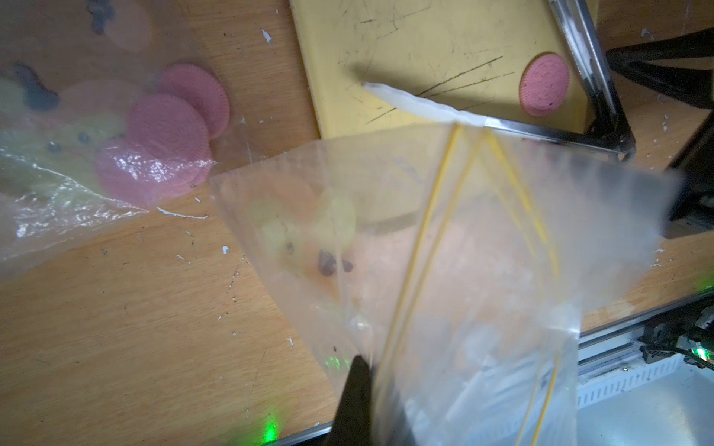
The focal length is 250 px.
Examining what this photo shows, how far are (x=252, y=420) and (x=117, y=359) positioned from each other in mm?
134

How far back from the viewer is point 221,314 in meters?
0.218

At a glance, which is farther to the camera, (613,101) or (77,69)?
(613,101)

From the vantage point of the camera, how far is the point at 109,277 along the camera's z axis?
0.625 feet

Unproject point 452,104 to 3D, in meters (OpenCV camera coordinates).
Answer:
(0.070, -0.089, 0.198)

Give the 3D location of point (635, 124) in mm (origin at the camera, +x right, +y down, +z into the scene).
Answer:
(262, -91, 241)

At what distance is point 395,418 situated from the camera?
6.6cm

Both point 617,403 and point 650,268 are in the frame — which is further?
point 617,403

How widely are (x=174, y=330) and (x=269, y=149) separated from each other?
6.61 inches

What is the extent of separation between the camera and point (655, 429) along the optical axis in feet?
1.448

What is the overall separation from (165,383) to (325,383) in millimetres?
147

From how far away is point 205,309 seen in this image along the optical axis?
0.700ft

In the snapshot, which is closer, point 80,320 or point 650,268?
point 80,320

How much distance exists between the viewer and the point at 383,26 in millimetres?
172

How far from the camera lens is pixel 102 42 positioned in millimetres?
148

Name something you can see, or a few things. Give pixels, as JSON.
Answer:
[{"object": "bag", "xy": [444, 239]}]

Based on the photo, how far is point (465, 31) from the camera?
0.603 ft

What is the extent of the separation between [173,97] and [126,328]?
0.587 ft
